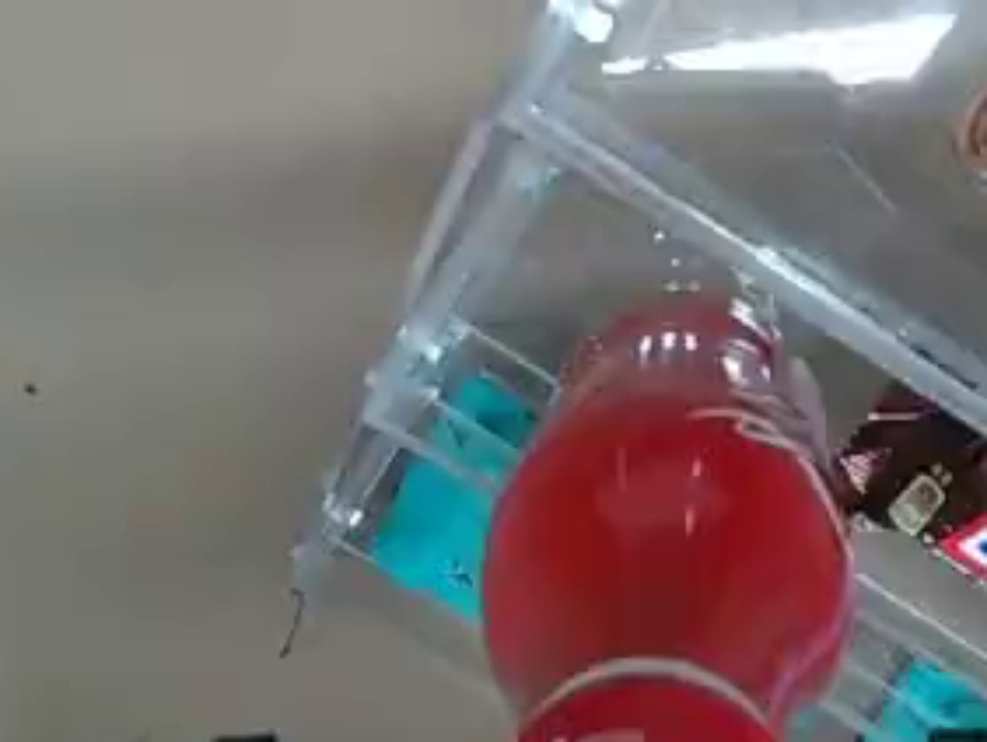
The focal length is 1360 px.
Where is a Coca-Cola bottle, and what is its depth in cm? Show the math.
Location: (666, 558)
Edges: (492, 667), (828, 675)
Size in pixels = √((828 - 492)² + (675 - 667)²) = 336 px
Physical size ≈ 4.0 cm
Depth = focal length · physical size / size in pixels = 1360 · 4.0 / 336 = 16.2 cm
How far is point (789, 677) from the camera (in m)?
0.151
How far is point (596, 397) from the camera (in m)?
0.198
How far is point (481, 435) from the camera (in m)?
0.337
